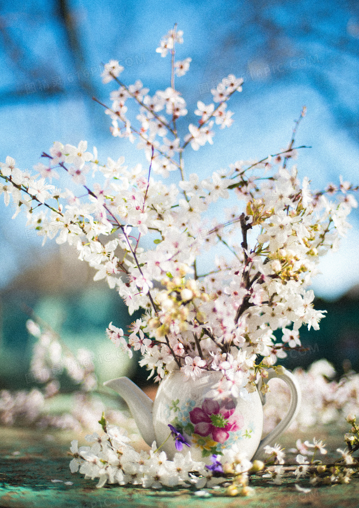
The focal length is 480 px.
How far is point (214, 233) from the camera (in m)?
0.514
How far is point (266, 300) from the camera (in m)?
0.470
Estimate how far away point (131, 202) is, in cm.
47.1
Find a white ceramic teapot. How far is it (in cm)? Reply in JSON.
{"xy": [204, 414], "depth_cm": 48.9}
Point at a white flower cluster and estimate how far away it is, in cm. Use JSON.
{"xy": [133, 462], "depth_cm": 48.6}
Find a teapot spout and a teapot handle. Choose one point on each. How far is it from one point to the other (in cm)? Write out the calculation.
Teapot spout: pixel (136, 406), depth ≈ 53.9 cm
Teapot handle: pixel (289, 412), depth ≈ 52.7 cm
Difference across the image ≈ 16.8 cm
Depth difference = 53.9 - 52.7 = 1.2 cm
Straight-line distance = √(difference across the image² + depth difference²) = √(16.8² + 1.2²) = 16.8 cm
